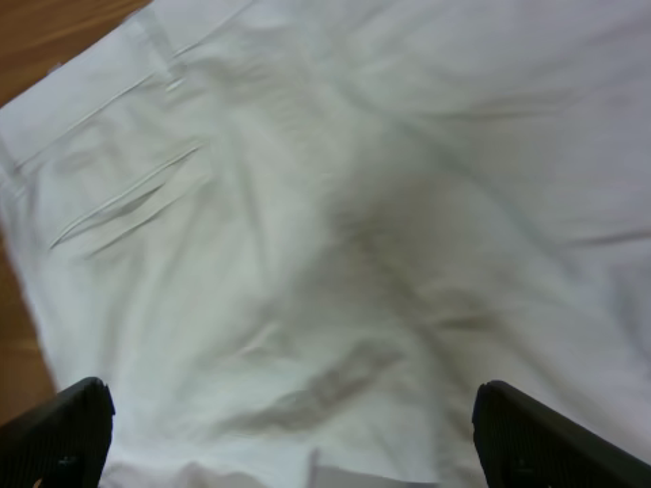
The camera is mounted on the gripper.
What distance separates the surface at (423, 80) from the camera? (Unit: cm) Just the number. 25.5
